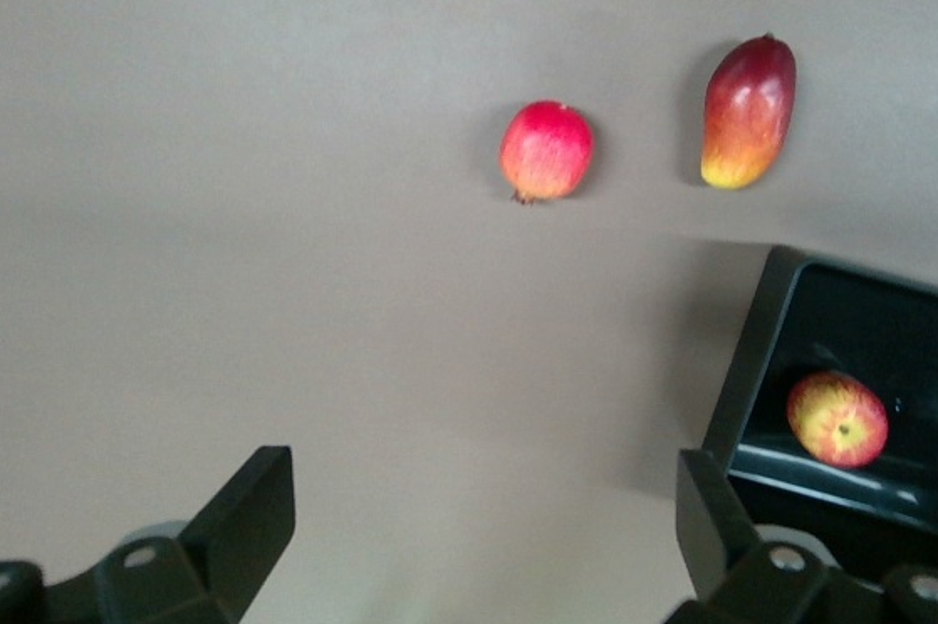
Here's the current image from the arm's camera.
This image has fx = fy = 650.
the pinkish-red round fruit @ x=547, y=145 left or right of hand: right
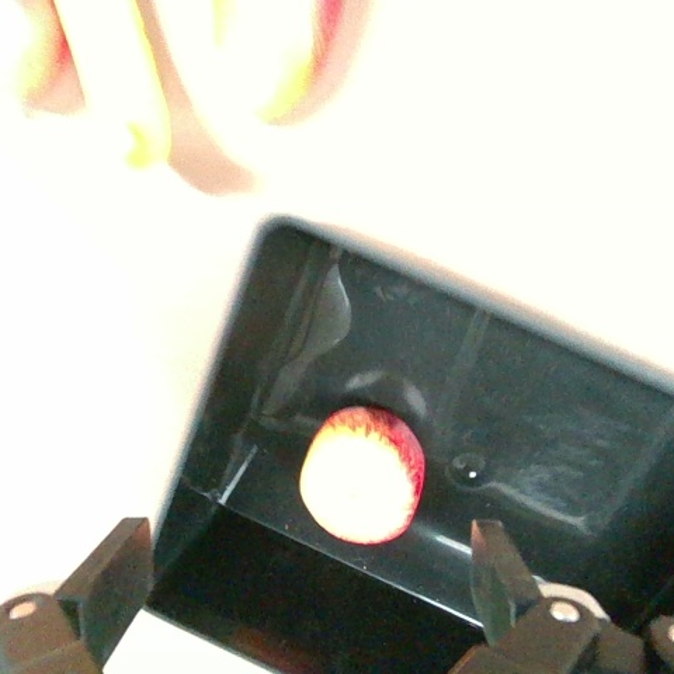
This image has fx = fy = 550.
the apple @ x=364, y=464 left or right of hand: right
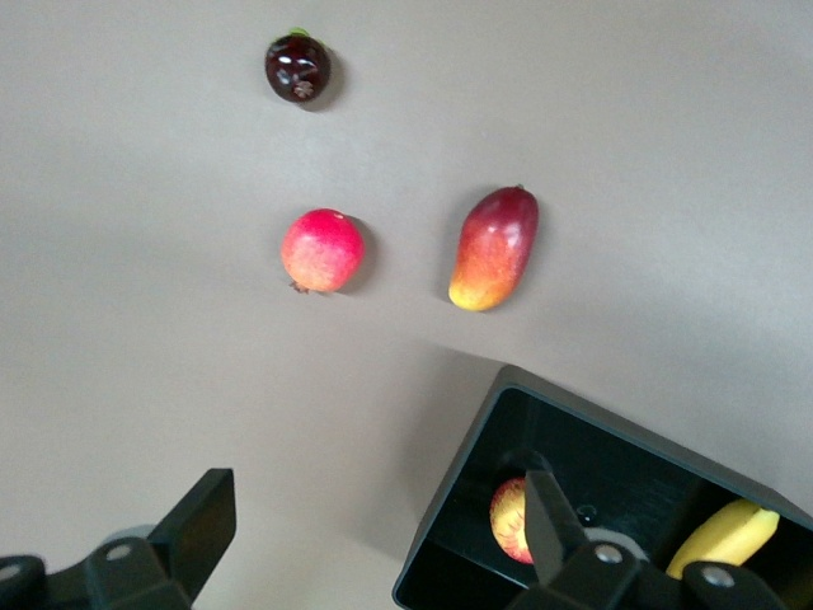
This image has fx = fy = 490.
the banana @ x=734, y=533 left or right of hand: right
